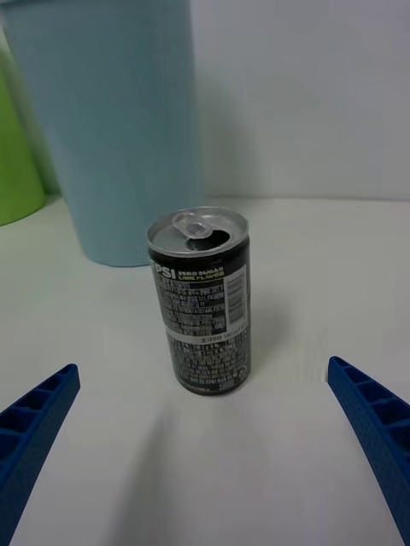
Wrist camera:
**Question:** Which is nearest the camera out of the spot at pixel (254,159) and the can at (200,303)?
**Answer:** can at (200,303)

**Question:** Which of the spot at pixel (67,514) or the spot at pixel (290,293) is the shorter distance from the camera?
**Answer:** spot at pixel (67,514)

**Question:** How far apart are the can at (200,303) and the spot at pixel (301,221) in real space, point to point in centimetres? Just the number.
**Answer:** 27

**Question:** Which is the more faraway one, the spot at pixel (301,221) or the spot at pixel (340,287)?
**Answer:** spot at pixel (301,221)

**Question:** I need the actual distance from the spot at pixel (275,501) to the spot at pixel (67,514), not the on-screen one. Measure in centimetres. Just the number.
**Answer:** 10

**Question:** Find the distance between the spot at pixel (275,501) and the camera. Measure in centimetres. Just the number.
**Answer:** 15

**Question:** Give me the depth of the spot at pixel (65,265). Measure in centimetres. Just the number.
**Answer:** 36

